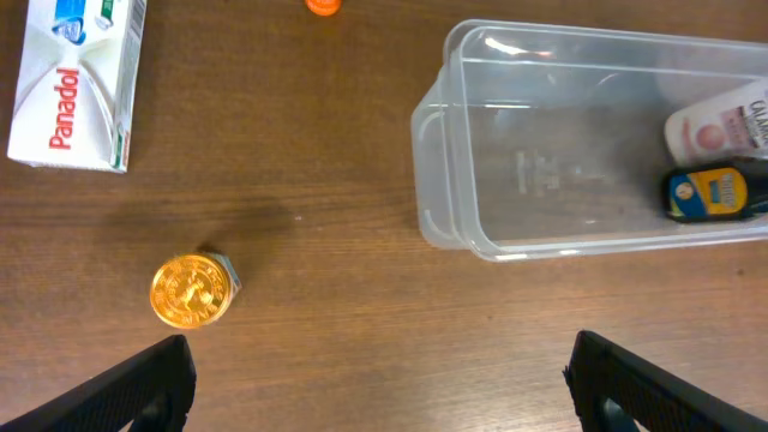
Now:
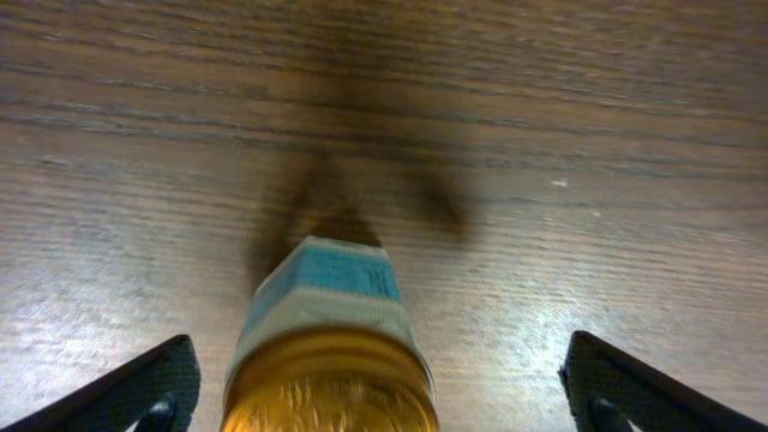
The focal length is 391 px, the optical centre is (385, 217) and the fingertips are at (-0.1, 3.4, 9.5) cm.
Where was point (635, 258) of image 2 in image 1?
[345, 246]
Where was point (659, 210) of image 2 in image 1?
[348, 223]
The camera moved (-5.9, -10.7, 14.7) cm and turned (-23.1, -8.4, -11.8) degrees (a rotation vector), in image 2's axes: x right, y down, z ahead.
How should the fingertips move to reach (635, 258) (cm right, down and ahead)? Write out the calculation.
Same point in image 1: (345, 246)
Lens distortion: small
With the camera's turn undone = (345, 246) rotated by (23.1, 8.4, 11.8) degrees = (414, 81)
Parallax in x = 414 − 635 = -221 px
Pixels from centre = 414 − 385 = 29 px
Depth = (focal length × move right − pixels from centre × move ahead) ÷ parallax = (391 × (-5.9) − 29 × 14.7) ÷ (-221) = (-2306.9 − 426.3) ÷ (-221) = -2733.2 ÷ (-221) = 12.4 cm
Right of the camera = (x − centre x) × depth ÷ focal length = (635 − 385) × 12.4 ÷ 391 = 7.9 cm
Down from the camera = (y − centre y) × depth ÷ focal length = (258 − 217) × 12.4 ÷ 391 = 1.3 cm
Offset = (right, down, depth) − fingertips = (7.9, 1.3, 12.4) − (-0.1, 3.4, 9.5) = (8.0, -2.1, 2.9) cm
Is that point where the fingertips would close? no
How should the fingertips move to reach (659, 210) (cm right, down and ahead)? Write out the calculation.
Same point in image 1: (348, 223)
Lens distortion: small
With the camera's turn undone = (348, 223) rotated by (23.1, 8.4, 11.8) degrees = (422, 56)
Parallax in x = 422 − 659 = -237 px
Pixels from centre = 422 − 385 = 37 px
Depth = (focal length × move right − pixels from centre × move ahead) ÷ parallax = (391 × (-5.9) − 37 × 14.7) ÷ (-237) = (-2306.9 − 543.9) ÷ (-237) = -2850.8 ÷ (-237) = 12.0 cm
Right of the camera = (x − centre x) × depth ÷ focal length = (659 − 385) × 12.0 ÷ 391 = 8.4 cm
Down from the camera = (y − centre y) × depth ÷ focal length = (210 − 217) × 12.0 ÷ 391 = -0.2 cm
Offset = (right, down, depth) − fingertips = (8.4, -0.2, 12.0) − (-0.1, 3.4, 9.5) = (8.5, -3.6, 2.5) cm
Is that point where the fingertips would close? no
